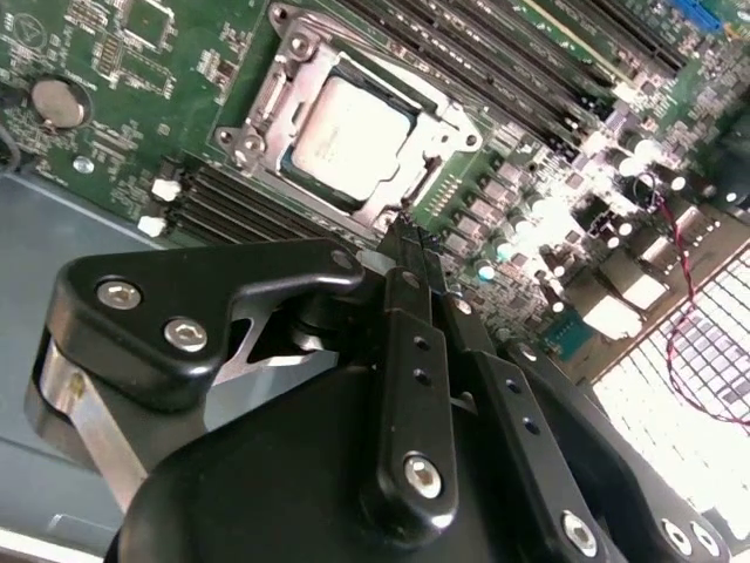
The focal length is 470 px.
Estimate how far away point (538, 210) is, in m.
0.218
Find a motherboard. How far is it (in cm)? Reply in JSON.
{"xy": [527, 128], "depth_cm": 20.0}
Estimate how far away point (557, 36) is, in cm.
18.4
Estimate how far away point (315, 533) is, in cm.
5.7
